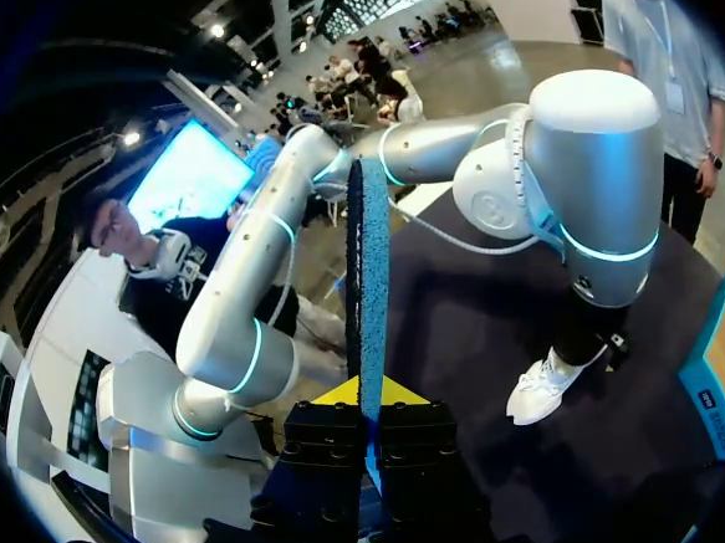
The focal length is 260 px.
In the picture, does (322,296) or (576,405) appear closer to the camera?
(576,405)

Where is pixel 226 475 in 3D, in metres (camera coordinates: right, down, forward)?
(-0.244, 0.354, 0.308)

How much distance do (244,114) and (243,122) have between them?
21.8 centimetres

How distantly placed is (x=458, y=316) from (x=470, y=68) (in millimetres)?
5059

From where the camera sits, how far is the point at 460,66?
12.286ft

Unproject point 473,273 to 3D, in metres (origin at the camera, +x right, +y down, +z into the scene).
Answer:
(0.320, 0.006, 0.711)

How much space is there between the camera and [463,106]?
9.325 feet

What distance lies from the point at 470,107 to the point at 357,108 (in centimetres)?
267.0

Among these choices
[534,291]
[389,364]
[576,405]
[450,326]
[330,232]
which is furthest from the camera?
[330,232]

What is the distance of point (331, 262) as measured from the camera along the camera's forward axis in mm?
2696

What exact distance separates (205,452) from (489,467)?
0.583 m

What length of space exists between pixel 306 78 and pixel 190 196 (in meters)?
5.444

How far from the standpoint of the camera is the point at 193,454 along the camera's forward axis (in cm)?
30.0

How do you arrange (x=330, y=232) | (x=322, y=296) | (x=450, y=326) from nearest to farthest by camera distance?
1. (x=450, y=326)
2. (x=322, y=296)
3. (x=330, y=232)

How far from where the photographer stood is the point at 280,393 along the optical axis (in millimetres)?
338

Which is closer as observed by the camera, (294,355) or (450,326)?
(294,355)

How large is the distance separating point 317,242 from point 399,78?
2167mm

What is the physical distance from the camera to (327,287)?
2.508 meters

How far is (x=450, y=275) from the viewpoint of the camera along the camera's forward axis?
761 millimetres

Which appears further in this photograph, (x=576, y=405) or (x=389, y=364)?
(x=389, y=364)

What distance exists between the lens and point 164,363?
0.438 meters

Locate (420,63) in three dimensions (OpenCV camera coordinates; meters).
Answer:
(1.420, -5.333, 5.009)

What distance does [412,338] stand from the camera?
0.726 metres
